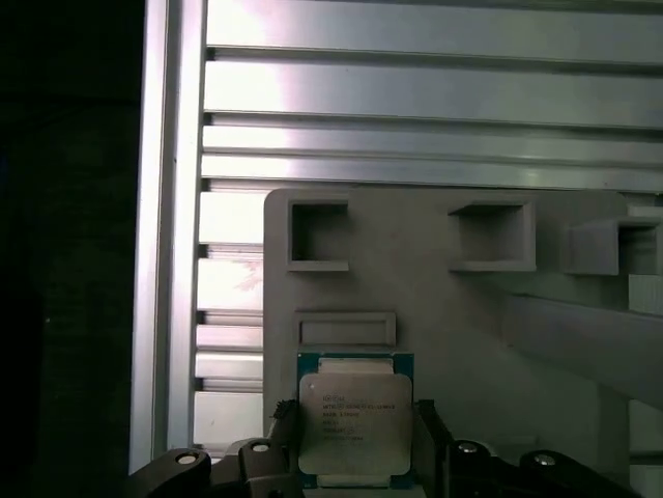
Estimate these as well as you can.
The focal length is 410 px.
Q1. What's the z-distance of point x=154, y=82 from the camera? (Unit: centimeters) Digits only.
A1. 24.5

Q2. I want the one farther from the camera, the grey fixture located at x=466, y=312 or point x=89, y=463.
A2. point x=89, y=463

Q3. For my depth test, please say which of point x=98, y=332 and point x=355, y=226 is the farther object.
A3. point x=98, y=332

Q4. distance camera point x=318, y=175
(Unit: centimeters) Digits only.
A4. 24.8

